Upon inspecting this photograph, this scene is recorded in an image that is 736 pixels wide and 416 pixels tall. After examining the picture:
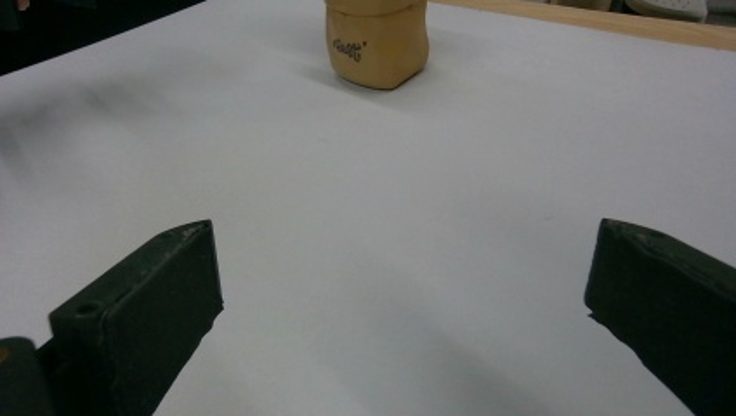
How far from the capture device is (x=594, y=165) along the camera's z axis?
0.685 ft

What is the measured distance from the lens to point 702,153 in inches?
7.99

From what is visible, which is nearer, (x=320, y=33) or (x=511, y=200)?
(x=511, y=200)

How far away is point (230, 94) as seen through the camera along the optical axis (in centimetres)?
33.8

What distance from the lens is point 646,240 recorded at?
7.2 centimetres

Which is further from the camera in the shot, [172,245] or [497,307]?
[497,307]

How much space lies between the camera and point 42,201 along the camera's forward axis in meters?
0.262

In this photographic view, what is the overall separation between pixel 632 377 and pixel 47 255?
29.9 centimetres

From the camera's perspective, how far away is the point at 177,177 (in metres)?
0.259

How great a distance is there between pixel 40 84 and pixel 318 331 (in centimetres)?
47.6

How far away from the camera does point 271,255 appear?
197 mm

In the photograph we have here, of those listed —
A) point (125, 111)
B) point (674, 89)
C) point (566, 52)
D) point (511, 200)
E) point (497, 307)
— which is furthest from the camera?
point (125, 111)

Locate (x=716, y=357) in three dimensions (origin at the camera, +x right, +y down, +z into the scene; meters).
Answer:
(0.057, 0.025, 0.062)

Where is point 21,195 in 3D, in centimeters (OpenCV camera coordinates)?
(-25.0, -0.9, 27.1)

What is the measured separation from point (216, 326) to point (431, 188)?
131mm

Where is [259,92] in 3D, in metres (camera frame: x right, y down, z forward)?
(-0.095, -0.101, 0.332)

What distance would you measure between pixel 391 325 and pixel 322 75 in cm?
25.0

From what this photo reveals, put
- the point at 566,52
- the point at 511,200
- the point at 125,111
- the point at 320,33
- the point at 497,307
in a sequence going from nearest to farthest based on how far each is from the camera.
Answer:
the point at 497,307
the point at 511,200
the point at 566,52
the point at 125,111
the point at 320,33

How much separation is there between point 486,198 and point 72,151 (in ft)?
1.065

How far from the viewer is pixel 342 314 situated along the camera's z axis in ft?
0.547

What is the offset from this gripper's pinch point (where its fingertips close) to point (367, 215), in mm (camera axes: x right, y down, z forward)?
(-9, -2, 95)

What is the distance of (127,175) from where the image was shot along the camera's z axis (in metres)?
0.270

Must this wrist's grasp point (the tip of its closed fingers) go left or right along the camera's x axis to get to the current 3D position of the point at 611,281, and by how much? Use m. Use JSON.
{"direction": "right", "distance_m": 0.042}

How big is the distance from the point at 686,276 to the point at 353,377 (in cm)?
11.6

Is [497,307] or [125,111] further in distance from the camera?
[125,111]

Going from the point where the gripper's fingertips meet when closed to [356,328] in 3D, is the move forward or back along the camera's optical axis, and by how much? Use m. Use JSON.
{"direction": "forward", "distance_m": 0.049}

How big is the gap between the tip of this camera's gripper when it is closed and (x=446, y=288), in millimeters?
69
